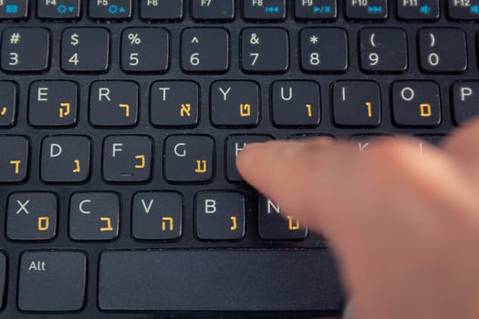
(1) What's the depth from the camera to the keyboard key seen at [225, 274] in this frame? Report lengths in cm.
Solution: 27.2cm
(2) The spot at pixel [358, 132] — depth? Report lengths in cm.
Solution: 27.9cm
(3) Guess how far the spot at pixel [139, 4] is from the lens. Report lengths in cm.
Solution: 28.5cm
